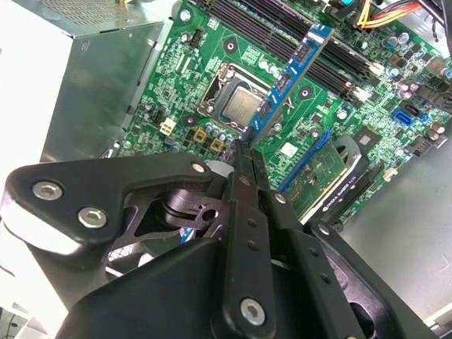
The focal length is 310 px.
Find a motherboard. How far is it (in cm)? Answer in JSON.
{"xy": [355, 119], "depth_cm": 27.6}
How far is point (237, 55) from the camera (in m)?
0.26
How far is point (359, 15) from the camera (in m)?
0.21
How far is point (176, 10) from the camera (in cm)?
25.6
